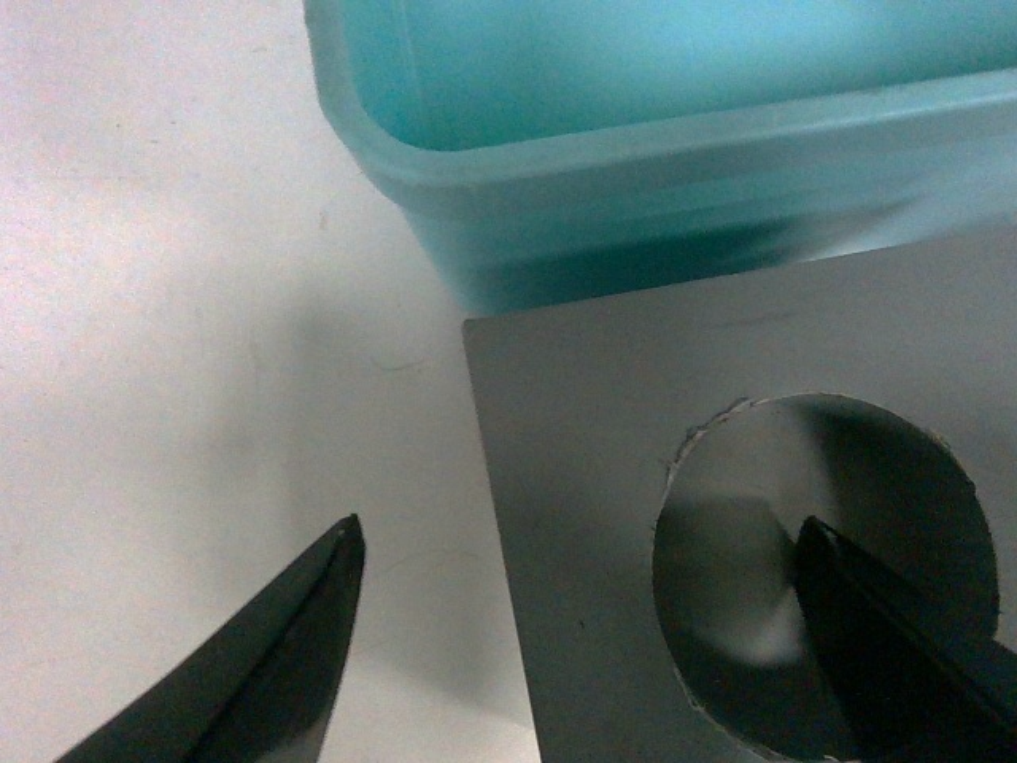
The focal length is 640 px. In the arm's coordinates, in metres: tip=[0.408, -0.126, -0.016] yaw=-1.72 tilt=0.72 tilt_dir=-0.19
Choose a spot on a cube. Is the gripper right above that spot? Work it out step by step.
Cube: pixel (588, 476)
Where the gripper would land: (563, 524)
Error right in the image ≈ 0.002 m
Error up in the image ≈ 0.007 m
Image right, in the arm's axes = (cos(yaw), sin(yaw)) = (cos(-1.72), sin(-1.72)) = (-0.149, -0.989)
Image up, in the arm's axes = (-sin(yaw), cos(yaw)) = (0.989, -0.149)
Move = error right * image right + error up * image up = 0.002 * (-0.149, -0.989) + 0.007 * (0.989, -0.149) = (0.007, -0.003) m
Target = tip + move = (0.408, -0.126) + (0.007, -0.003) = (0.415, -0.129) m
Distance to move = sqrt(0.007^2 + (-0.003)^2) = 0.008 m
Lined up (within 0.02 m)? 0.008 < 0.02, so yes
